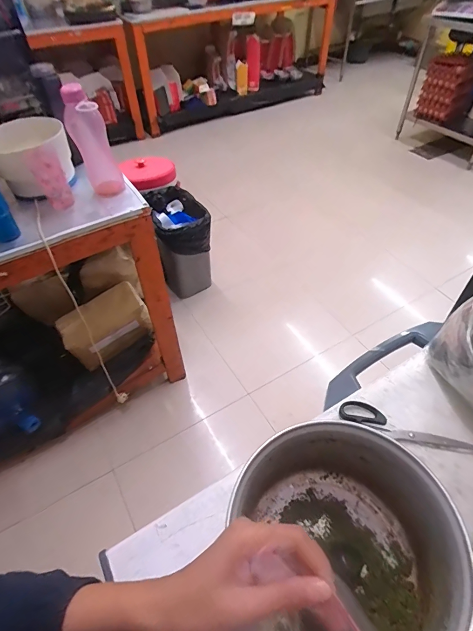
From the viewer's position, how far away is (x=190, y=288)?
6.107ft

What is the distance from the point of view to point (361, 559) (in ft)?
1.44

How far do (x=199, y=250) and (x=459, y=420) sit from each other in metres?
1.33

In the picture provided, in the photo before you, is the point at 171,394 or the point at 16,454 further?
the point at 171,394

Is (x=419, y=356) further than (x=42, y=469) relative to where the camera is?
No

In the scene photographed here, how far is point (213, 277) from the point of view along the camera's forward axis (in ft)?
6.74

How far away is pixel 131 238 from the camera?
1.03m

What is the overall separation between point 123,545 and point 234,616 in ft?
0.97

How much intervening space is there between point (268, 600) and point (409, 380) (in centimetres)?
48.1

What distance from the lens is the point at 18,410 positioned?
1.19 m

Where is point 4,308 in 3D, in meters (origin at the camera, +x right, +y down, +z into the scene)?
(-0.862, -0.025, 1.341)

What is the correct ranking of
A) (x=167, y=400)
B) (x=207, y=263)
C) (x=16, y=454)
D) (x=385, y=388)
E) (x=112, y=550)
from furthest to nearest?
(x=207, y=263) > (x=167, y=400) > (x=16, y=454) > (x=385, y=388) > (x=112, y=550)

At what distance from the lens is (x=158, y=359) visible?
1.44 meters

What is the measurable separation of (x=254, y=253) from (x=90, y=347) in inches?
52.57

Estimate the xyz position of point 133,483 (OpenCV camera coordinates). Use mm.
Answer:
(-375, 614, 1318)

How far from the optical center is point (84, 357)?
4.563ft

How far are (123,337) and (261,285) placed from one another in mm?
1016

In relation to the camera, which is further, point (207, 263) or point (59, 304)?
point (207, 263)

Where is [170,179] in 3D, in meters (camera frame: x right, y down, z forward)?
(-0.331, -0.685, 1.815)

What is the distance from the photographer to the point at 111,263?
1438 millimetres

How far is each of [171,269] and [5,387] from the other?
814mm

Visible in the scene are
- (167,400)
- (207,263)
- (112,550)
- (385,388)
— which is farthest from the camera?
(207,263)

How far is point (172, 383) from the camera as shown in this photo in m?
1.55
